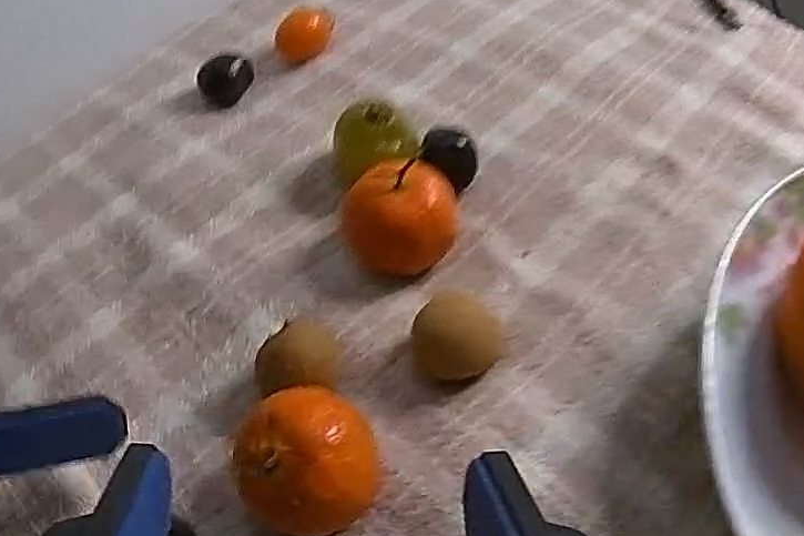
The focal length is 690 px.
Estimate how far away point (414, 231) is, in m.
0.21
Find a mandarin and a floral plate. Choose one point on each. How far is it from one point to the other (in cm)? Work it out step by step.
Mandarin: at (303, 462), depth ≈ 16.1 cm
Floral plate: at (750, 300), depth ≈ 16.0 cm
Gap in the image plane ≈ 12.8 cm
Depth gap = 16.1 - 16.0 = 0.1 cm
Distance = sqrt(gap in the image plane^2 + depth gap^2) = sqrt(12.8^2 + 0.1^2) = 12.8 cm
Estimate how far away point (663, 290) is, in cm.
19.8
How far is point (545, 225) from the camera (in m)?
0.23
